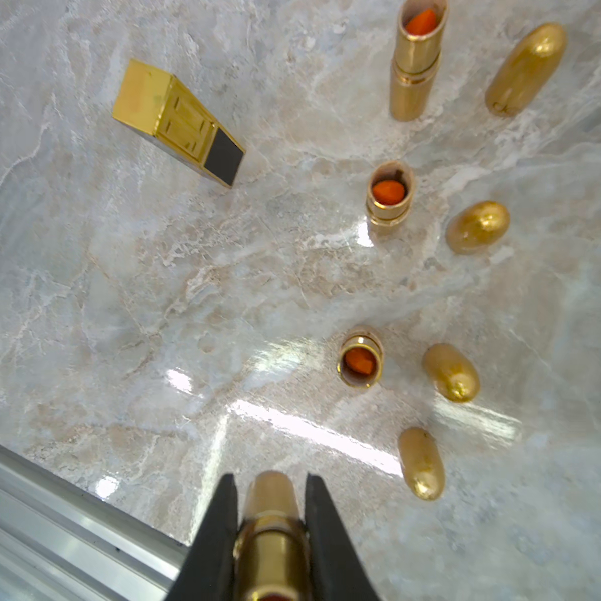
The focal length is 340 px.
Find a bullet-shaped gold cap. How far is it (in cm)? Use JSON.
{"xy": [533, 61], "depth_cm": 13.0}
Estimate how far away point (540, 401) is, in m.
0.160
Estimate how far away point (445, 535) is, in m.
0.174
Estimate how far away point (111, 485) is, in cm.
23.4
